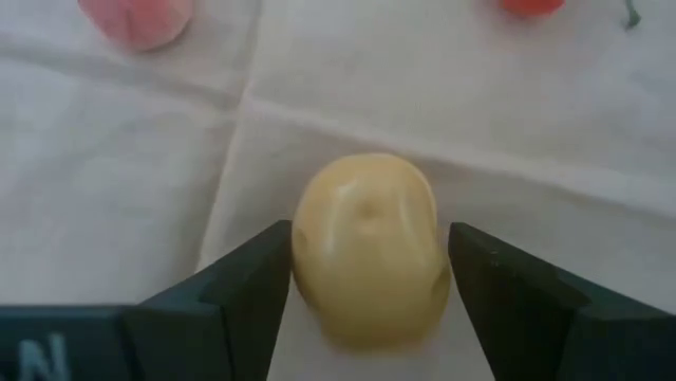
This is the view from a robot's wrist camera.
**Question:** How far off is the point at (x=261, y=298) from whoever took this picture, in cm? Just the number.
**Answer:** 8.0

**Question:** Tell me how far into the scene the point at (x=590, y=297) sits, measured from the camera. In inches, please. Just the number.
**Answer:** 2.5

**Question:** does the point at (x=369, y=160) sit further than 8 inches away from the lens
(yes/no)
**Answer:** no

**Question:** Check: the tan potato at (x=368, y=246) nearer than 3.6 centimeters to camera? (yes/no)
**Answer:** no

